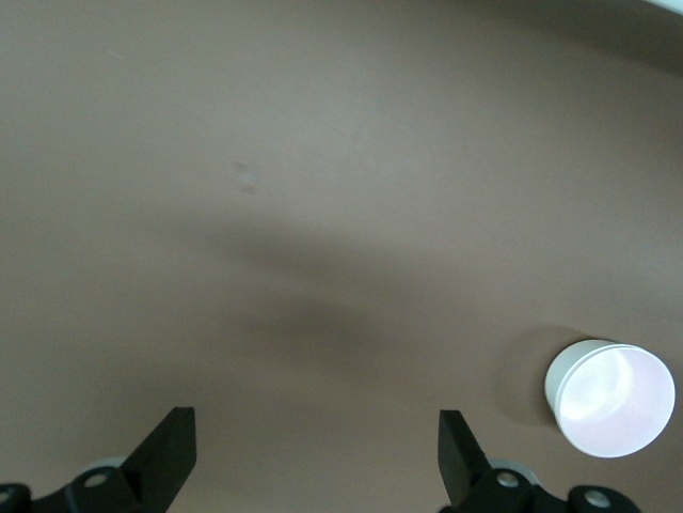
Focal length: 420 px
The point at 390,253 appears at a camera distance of 431 millimeters.
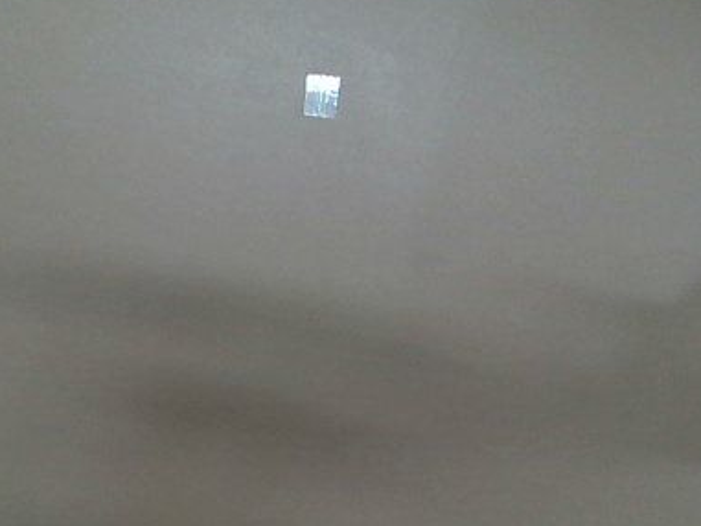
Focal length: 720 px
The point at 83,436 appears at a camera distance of 559 millimeters.
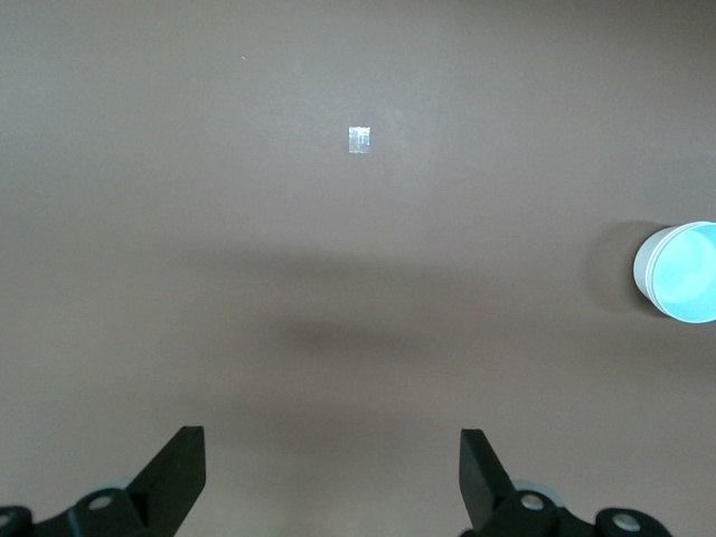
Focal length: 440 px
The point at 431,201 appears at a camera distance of 538 millimeters.
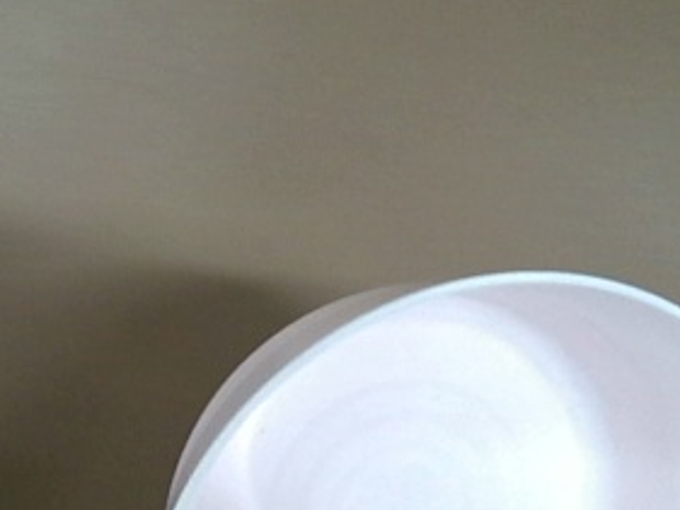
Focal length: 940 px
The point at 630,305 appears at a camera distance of 163 millimeters.
